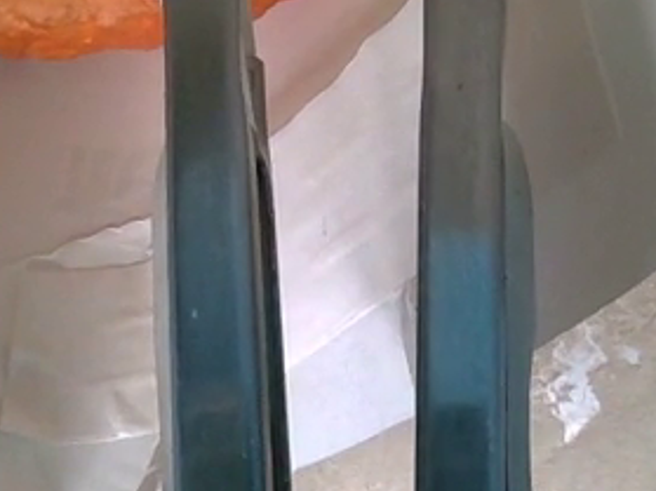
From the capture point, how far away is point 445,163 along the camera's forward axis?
77 mm

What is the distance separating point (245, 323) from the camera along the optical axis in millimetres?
73

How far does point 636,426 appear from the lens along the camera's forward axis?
230 millimetres

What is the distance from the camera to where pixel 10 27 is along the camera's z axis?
17.4cm

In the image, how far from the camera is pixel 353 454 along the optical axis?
0.27m

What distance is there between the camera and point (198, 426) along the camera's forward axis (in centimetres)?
7.2

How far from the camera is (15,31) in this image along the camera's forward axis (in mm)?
175

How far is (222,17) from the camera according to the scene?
79 millimetres

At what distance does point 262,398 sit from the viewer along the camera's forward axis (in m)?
0.07
